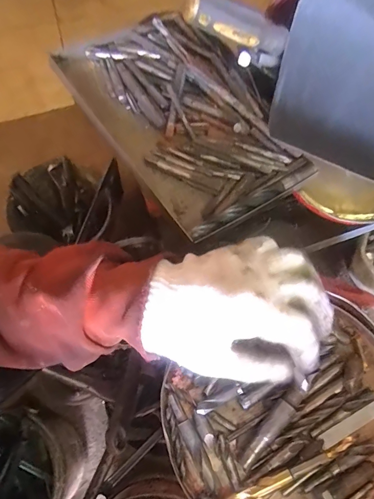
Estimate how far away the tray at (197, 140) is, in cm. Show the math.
Edges: (117, 31), (260, 207)
True size ≈ 23.3 cm
Size in the image = √((260 − 117)² + (207 − 31)²) = 227 px
Focal length ≈ 360 px
Depth = focal length × true size / size in the image = 360 × 23.3 / 227 = 37.0 cm
